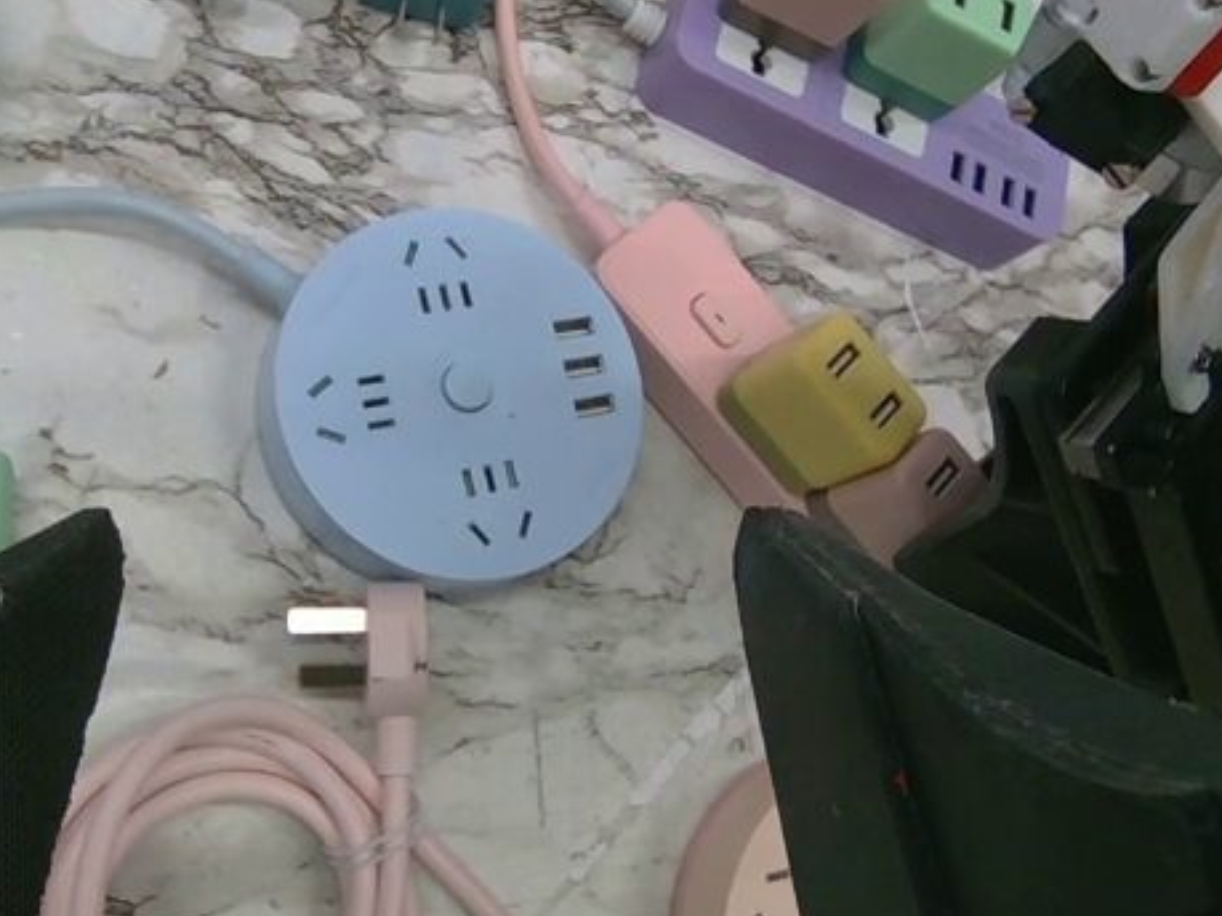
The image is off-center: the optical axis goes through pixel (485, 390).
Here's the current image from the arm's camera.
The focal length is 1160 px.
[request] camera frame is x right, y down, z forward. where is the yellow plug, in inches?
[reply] (3.6, 0.1, 12.2)
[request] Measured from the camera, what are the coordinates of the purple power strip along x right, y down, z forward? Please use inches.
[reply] (6.6, -2.8, 15.8)
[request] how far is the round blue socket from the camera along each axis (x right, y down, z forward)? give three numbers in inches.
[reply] (-0.3, 0.1, 12.6)
